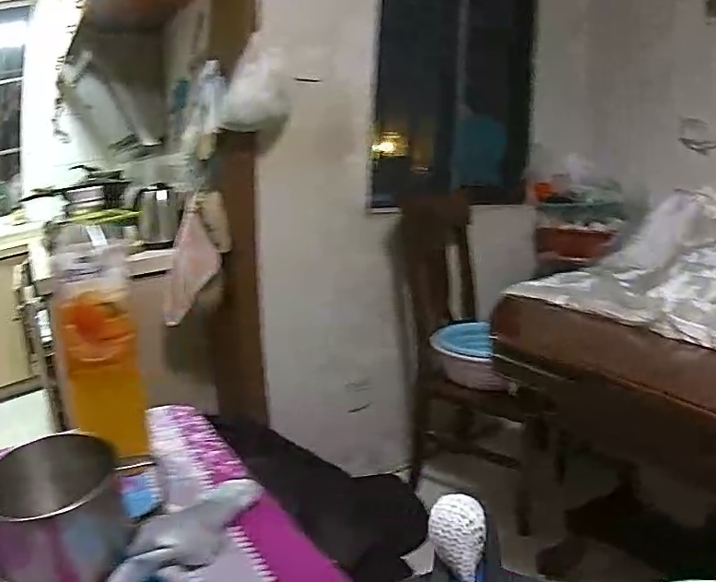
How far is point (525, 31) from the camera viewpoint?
6.727ft

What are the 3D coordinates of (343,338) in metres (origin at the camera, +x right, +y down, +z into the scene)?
(-0.045, 0.143, 1.706)

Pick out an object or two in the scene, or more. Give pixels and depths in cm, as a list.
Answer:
- white sock [457,530]: 9.8 cm
- steel pot [54,521]: 35.2 cm
- grey cloth [188,540]: 41.2 cm
- orange juice bottle [100,355]: 52.5 cm

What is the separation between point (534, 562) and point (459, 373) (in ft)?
1.90

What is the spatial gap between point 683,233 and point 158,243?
1.67 m

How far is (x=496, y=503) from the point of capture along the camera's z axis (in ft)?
5.47

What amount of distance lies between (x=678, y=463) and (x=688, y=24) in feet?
5.80

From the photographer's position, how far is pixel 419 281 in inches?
66.18

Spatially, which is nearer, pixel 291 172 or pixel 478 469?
pixel 291 172

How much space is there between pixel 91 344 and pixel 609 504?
1.31 metres

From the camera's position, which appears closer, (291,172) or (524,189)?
(291,172)

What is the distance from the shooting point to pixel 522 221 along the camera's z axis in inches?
82.30

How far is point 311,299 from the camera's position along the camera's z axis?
1.62 metres

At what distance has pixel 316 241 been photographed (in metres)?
1.60

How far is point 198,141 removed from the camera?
1469 mm

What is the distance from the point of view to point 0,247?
100.67 inches

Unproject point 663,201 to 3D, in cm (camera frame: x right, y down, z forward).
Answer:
(99.8, -34.0, 169.0)

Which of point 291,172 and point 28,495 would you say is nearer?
point 28,495
